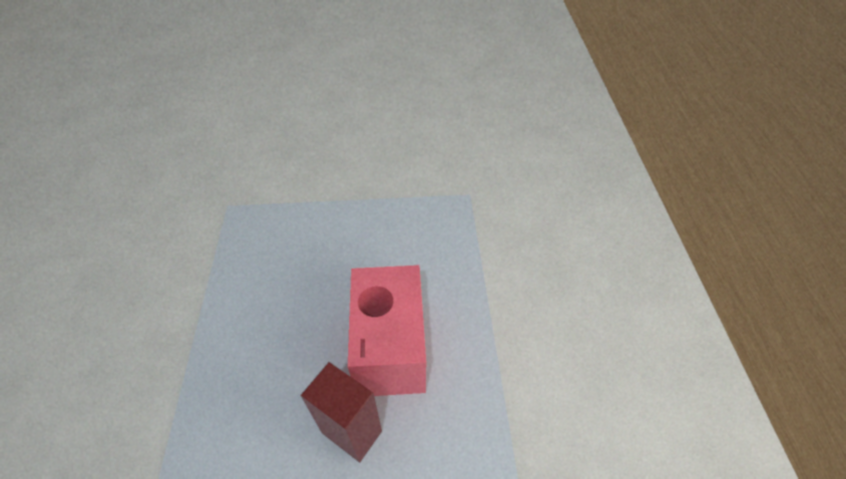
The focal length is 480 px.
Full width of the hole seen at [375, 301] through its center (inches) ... 1.4
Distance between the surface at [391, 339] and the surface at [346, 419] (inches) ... 3.6
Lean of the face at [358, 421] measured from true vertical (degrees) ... 1
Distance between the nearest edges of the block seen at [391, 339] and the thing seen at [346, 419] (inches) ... 0.5
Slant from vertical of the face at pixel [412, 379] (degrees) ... 0
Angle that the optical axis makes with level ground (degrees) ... 52
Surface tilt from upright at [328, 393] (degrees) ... 90
